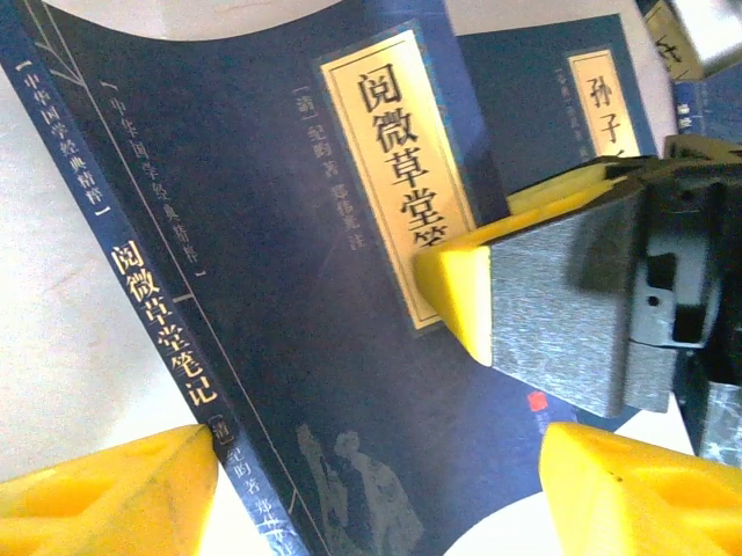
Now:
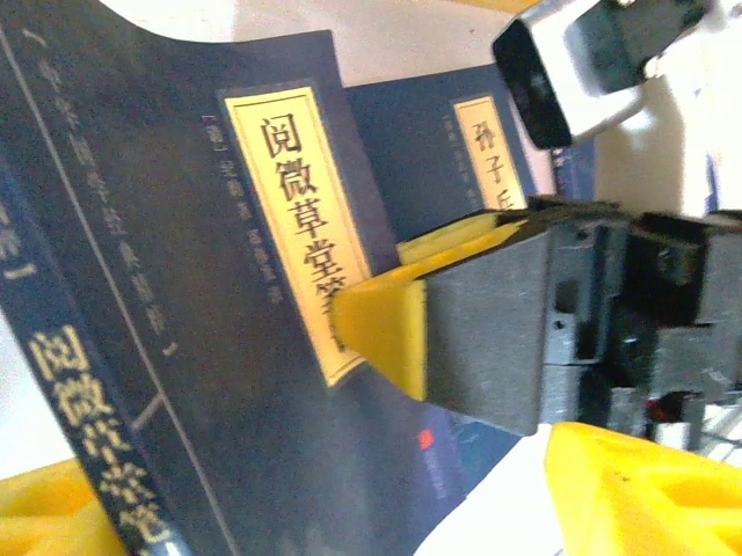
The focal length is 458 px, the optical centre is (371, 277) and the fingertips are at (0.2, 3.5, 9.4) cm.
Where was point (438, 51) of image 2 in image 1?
[554, 2]
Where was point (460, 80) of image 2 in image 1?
[577, 31]
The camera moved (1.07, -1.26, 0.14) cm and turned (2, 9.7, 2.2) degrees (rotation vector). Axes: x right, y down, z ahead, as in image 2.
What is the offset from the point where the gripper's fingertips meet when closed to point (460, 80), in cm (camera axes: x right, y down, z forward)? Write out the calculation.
Match in image 1: (577, 31)
Lens distortion: small, but the shift is too small to rely on once the turn is undone
Estimated depth ≈ 24.0 cm
Right of the camera = (x − centre x) × depth / focal length = (460 − 371) × 24.0 / 458 = 4.7 cm
Down from the camera = (y − centre y) × depth / focal length = (80 − 277) × 24.0 / 458 = -10.3 cm
From the fingertips = (right, down, depth) − fingertips = (4.7, -10.3, 24.0) − (0.2, 3.5, 9.4) = (4.5, -13.8, 14.6) cm
If I closed now, would that point be between the fingertips? no
